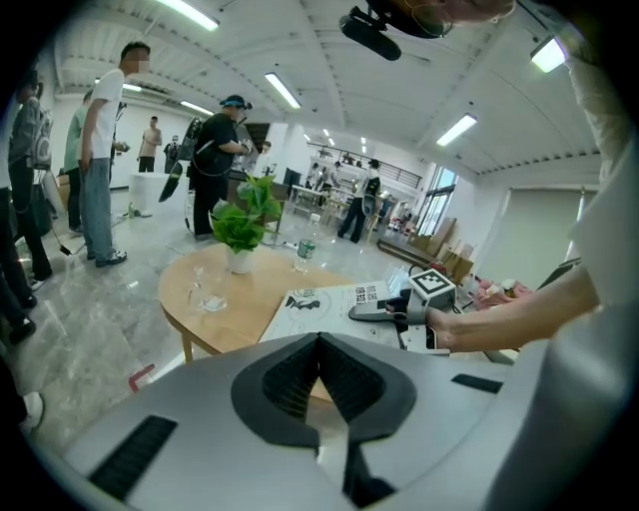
1. I want to know how far the point at x=263, y=350 is from the camera.
a) 9.0 in
b) 3.1 in
c) 15.3 in
d) 5.3 in
b) 3.1 in
2. Which sits in front relative to the camera, the bottle at x=307, y=255 or the potted plant at x=244, y=221?
a) the bottle
b) the potted plant
b) the potted plant
3. Estimate the distance between the camera and the point at x=217, y=255.
a) 9.6 in
b) 20.1 in
c) 4.6 in
d) 2.2 in
b) 20.1 in
